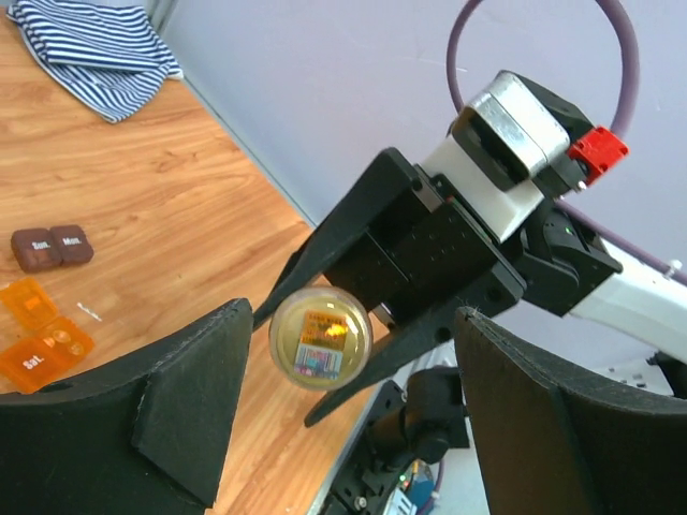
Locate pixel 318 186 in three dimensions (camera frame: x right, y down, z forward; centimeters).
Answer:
(-6.0, -14.1, 78.7)

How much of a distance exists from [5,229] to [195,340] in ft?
1.329

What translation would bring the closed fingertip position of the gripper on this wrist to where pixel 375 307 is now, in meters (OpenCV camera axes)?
(0.016, 0.010, 0.109)

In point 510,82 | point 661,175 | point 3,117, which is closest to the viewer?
point 510,82

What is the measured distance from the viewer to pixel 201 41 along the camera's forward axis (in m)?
0.762

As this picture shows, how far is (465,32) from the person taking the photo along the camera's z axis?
59.2cm

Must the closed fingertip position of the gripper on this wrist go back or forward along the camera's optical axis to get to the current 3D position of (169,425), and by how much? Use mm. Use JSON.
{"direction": "back", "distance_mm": 64}

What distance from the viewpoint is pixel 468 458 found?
64.5 cm

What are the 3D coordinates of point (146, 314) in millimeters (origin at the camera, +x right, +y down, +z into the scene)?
(-212, 56, 434)

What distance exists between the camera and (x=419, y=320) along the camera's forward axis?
21.2 centimetres

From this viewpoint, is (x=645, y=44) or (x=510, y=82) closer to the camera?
(x=510, y=82)

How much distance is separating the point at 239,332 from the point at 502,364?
81 millimetres

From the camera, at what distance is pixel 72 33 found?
0.541m

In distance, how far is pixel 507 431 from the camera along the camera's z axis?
0.095 metres

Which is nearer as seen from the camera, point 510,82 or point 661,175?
point 510,82

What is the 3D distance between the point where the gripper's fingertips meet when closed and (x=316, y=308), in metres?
0.023

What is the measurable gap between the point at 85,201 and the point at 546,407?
51.4 cm

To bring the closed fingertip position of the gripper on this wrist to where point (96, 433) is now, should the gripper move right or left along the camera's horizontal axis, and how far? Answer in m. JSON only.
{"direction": "left", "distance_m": 0.037}

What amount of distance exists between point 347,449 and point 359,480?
0.038 meters

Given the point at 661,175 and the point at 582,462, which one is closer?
the point at 582,462

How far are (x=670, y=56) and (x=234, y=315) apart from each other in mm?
633

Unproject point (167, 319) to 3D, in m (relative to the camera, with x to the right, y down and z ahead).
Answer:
(-0.195, 0.062, 0.447)

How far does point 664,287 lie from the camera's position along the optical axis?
0.314 m

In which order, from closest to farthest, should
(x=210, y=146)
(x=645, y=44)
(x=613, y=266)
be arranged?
(x=613, y=266)
(x=645, y=44)
(x=210, y=146)

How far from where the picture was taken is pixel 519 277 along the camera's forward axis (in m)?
0.210

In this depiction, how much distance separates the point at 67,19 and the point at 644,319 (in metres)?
0.740

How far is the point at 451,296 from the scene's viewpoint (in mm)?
210
